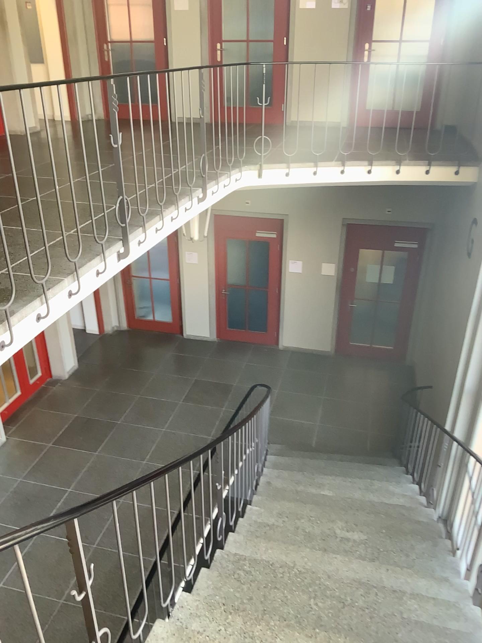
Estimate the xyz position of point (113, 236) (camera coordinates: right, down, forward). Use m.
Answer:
(-0.80, -0.52, 3.31)

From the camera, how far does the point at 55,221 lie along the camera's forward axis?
256 cm

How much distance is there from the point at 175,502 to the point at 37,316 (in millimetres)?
1134

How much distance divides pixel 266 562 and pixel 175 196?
2625mm

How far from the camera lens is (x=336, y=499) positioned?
4.89 metres

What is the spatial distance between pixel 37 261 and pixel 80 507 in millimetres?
1336

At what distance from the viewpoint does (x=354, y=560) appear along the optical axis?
3.61 metres

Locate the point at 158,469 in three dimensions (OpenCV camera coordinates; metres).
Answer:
(-0.38, 0.69, 2.45)

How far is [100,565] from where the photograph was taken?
2.01 meters

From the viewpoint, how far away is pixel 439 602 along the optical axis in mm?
3160

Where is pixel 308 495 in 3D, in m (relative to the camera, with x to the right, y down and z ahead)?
(0.62, 1.62, 4.94)

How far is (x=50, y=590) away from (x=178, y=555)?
46.6 inches

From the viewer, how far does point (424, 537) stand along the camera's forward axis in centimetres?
423

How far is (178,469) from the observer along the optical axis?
2.64m

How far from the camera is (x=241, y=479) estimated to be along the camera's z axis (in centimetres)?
460

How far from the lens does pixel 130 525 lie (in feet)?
7.09
